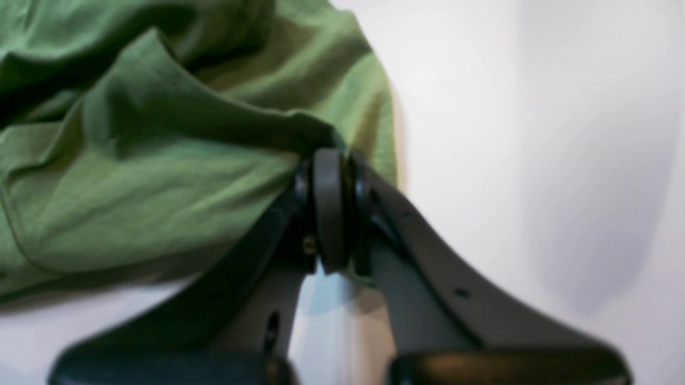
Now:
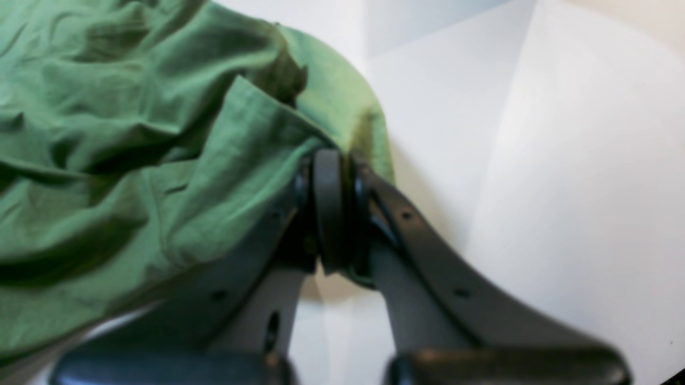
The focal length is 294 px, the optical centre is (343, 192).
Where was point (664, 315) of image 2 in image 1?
out of view
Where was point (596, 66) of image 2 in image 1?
out of view
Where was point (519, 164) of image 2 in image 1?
out of view
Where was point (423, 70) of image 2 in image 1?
out of view
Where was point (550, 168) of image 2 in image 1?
out of view
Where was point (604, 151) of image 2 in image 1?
out of view
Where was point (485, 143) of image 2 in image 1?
[674, 90]
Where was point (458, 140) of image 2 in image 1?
[635, 83]
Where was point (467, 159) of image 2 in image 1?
[646, 113]
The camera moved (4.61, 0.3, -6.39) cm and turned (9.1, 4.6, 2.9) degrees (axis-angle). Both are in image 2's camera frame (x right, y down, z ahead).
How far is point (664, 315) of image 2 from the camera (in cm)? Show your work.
Same point in image 1: out of view, so can't triangulate
Estimated depth ≈ 21.8 cm
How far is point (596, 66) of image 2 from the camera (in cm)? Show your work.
Same point in image 1: out of view, so can't triangulate
Estimated depth ≈ 27.4 cm
